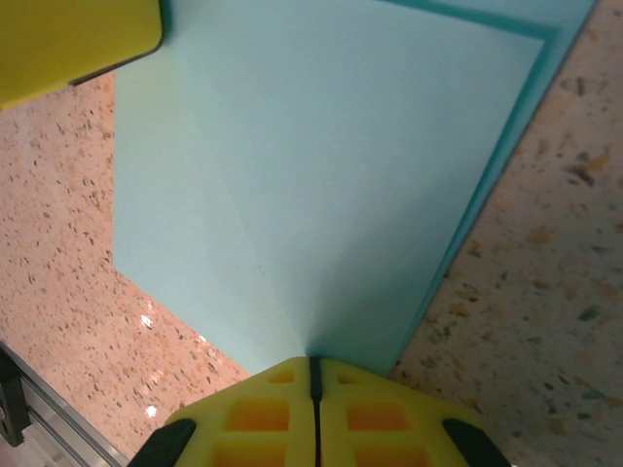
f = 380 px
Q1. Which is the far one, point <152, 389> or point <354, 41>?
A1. point <152, 389>

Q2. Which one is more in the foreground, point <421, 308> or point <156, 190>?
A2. point <421, 308>

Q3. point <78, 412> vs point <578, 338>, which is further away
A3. point <78, 412>

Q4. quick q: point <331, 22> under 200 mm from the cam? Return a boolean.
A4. True

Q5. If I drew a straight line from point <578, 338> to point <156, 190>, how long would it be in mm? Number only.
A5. 101

